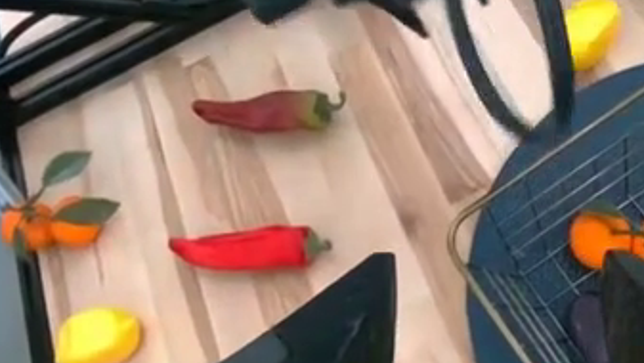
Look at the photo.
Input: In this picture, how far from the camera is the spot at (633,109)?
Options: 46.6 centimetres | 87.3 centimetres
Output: 46.6 centimetres
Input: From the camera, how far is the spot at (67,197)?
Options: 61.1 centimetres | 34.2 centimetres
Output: 61.1 centimetres
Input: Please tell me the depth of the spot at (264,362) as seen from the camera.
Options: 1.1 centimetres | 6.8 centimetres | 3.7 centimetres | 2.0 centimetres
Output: 6.8 centimetres
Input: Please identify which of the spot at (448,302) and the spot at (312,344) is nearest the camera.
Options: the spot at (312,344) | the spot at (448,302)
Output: the spot at (312,344)
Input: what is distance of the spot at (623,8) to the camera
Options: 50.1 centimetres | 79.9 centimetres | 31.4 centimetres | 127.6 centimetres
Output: 50.1 centimetres
